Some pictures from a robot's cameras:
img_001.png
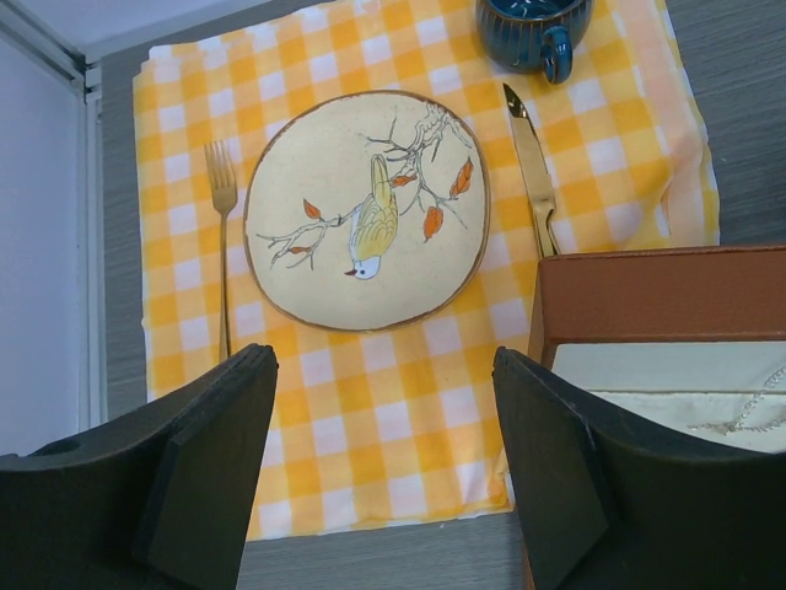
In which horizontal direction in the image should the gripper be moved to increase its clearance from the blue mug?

left

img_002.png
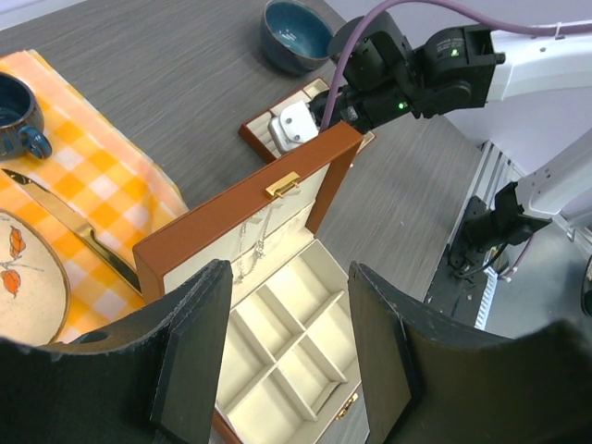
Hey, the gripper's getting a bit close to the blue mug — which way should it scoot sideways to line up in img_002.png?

left

